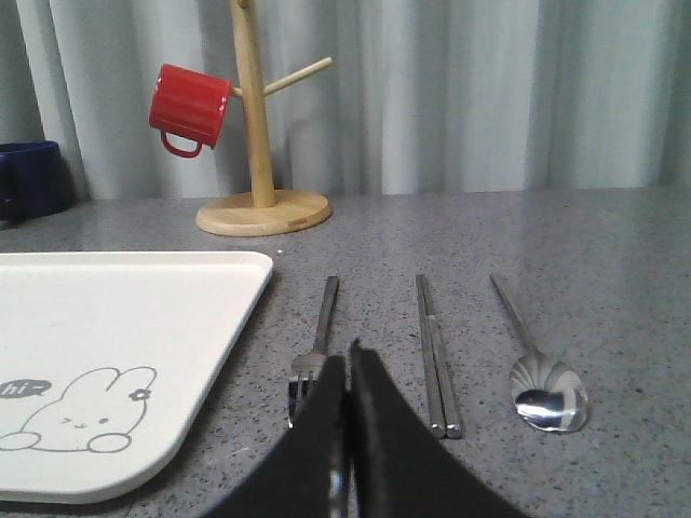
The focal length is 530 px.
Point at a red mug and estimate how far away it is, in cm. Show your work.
Pixel: (190, 99)
Opposite edges: (152, 104), (221, 122)
Span in the image = √((221 − 152)² + (122 − 104)²) = 71 px
True span ≈ 6.7 cm
Distance from the camera = focal length × true span / span in the image = 530 × 6.7 / 71 = 50.0 cm
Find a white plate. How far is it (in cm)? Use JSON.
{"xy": [119, 339], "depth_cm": 35.0}
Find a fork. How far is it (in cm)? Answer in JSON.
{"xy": [306, 367], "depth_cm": 29.7}
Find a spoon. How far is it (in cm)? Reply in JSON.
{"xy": [547, 393], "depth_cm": 27.3}
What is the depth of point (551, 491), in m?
0.220
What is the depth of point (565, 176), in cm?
66.4
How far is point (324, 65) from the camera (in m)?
0.563
